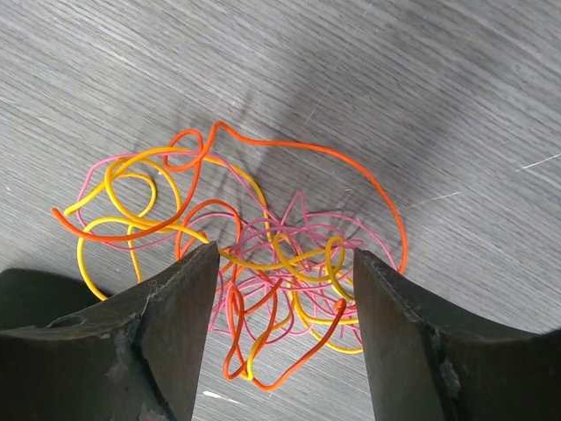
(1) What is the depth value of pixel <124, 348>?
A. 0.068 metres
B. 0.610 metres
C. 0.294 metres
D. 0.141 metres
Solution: A
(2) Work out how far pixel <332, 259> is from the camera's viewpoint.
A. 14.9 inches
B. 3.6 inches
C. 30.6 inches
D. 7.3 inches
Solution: D
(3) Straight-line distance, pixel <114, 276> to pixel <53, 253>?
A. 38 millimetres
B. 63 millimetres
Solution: A
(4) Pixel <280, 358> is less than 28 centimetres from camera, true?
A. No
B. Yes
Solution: B
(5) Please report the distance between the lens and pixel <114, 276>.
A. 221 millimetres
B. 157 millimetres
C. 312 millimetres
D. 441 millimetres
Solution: A
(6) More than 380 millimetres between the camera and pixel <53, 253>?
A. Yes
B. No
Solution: B
